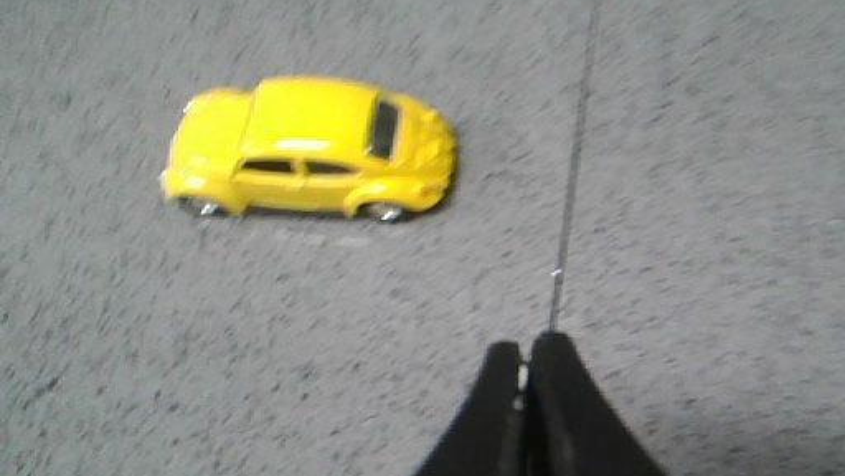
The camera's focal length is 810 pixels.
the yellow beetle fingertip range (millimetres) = 190
